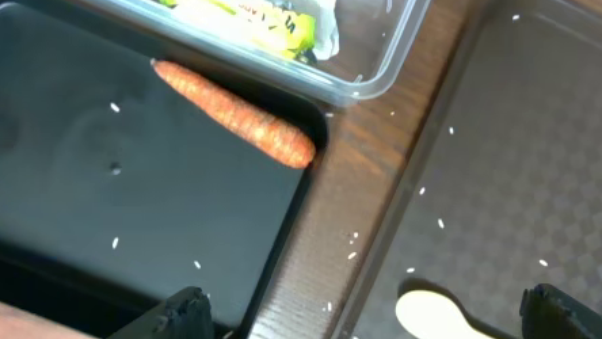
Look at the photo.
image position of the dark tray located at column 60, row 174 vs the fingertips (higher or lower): higher
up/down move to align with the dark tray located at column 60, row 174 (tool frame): 8cm down
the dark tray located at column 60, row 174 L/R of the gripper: left
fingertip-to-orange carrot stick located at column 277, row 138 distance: 22cm
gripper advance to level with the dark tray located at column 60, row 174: 20cm
